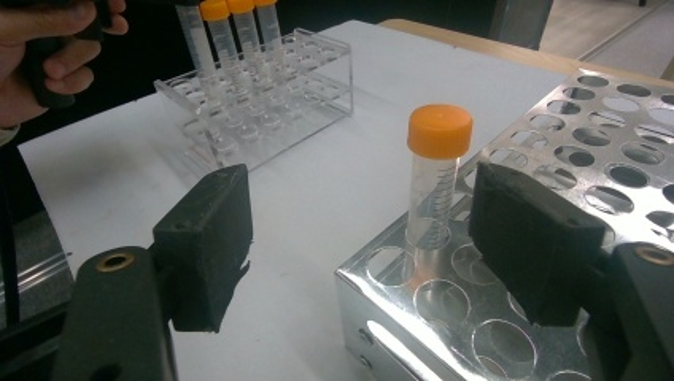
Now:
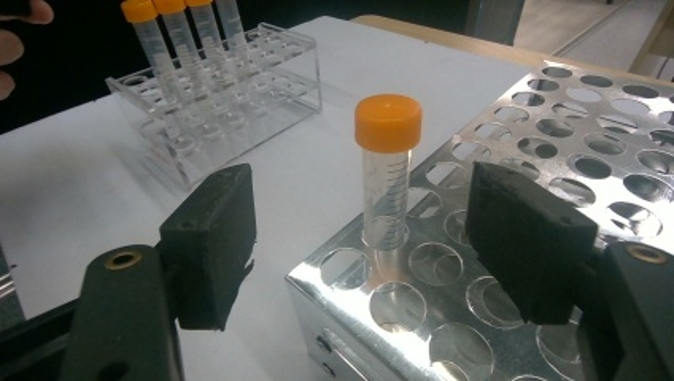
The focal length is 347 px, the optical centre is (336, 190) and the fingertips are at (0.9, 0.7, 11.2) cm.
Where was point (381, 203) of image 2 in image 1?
[426, 206]
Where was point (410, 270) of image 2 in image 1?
[453, 269]
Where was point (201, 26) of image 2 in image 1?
[242, 31]
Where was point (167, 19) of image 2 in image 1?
[212, 26]
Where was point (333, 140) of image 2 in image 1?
[364, 143]
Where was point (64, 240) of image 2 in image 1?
[113, 231]
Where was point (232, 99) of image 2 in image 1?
[268, 101]
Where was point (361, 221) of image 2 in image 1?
[405, 222]
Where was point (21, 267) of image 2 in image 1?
[76, 255]
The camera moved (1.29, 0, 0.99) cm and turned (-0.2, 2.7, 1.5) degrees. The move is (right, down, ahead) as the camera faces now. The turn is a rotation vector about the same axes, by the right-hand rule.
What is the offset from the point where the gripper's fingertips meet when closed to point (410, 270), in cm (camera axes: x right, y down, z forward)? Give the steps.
In image 1: (453, 269)
Lens distortion: small
Without the rotation = (453, 269) rotated by (0.2, -2.7, -1.5) degrees = (437, 264)
Parallax in x = 437 − 410 = 27 px
Pixels from centre = 437 − 336 = 101 px
Depth = (focal length × move right − pixels from centre × move ahead) ÷ parallax = (347 × 1.29 − 101 × 0.99) ÷ 27 = (447.63 − 99.99) ÷ 27 = 347.64 ÷ 27 = 12.9 cm
Right of the camera = (x − centre x) × depth ÷ focal length = (410 − 336) × 12.9 ÷ 347 = 2.8 cm
Down from the camera = (y − centre y) × depth ÷ focal length = (270 − 190) × 12.9 ÷ 347 = 3.0 cm
Offset = (right, down, depth) − fingertips = (2.8, 3.0, 12.9) − (0.9, 0.7, 11.2) = (1.9, 2.3, 1.7) cm
Between the fingers? no
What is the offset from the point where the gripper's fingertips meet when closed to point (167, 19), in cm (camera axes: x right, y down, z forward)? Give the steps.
In image 1: (212, 26)
Lens distortion: small
Without the rotation = (212, 26) rotated by (0.2, -2.7, -1.5) degrees = (189, 25)
Parallax in x = 189 − 167 = 22 px
Pixels from centre = 189 − 336 = -147 px
Depth = (focal length × move right − pixels from centre × move ahead) ÷ parallax = (347 × 1.29 − (-147) × 0.99) ÷ 22 = (447.63 − (-145.53)) ÷ 22 = 593.16 ÷ 22 = 27.0 cm
Right of the camera ≈ -13.3 cm
Down from the camera ≈ -13.4 cm
Offset = (right, down, depth) − fingertips = (-13.3, -13.4, 27.0) − (0.9, 0.7, 11.2) = (-14.2, -14.1, 15.8) cm
Between the fingers? no
